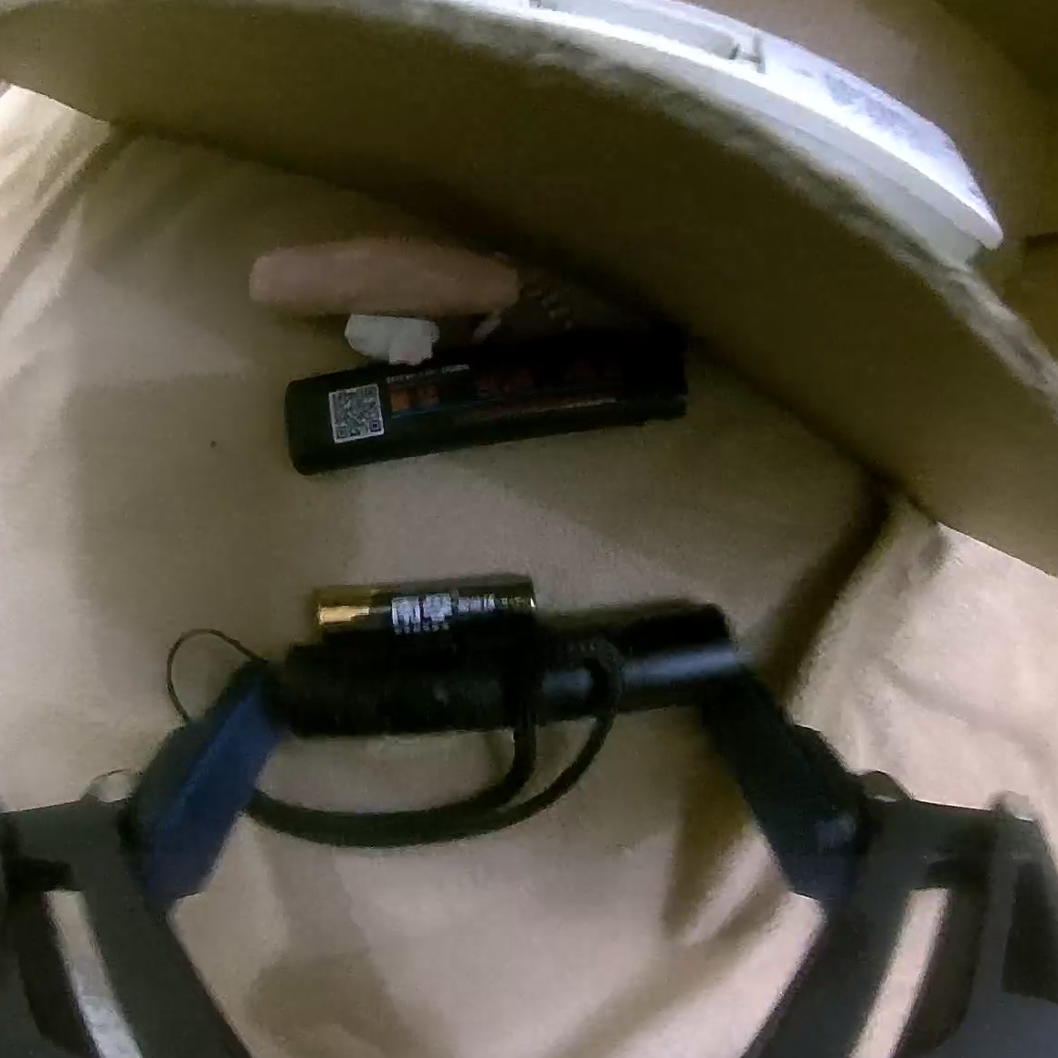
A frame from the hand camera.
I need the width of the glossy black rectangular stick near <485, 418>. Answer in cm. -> About 1.9 centimetres.
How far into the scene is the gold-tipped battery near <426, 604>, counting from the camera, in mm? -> Estimated at 100 millimetres.
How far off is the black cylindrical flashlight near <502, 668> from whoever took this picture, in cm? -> That's 9.4 centimetres.
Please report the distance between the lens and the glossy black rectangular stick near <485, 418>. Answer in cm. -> The depth is 10.1 centimetres.
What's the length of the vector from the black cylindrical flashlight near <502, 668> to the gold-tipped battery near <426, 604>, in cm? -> Approximately 1.8 centimetres.
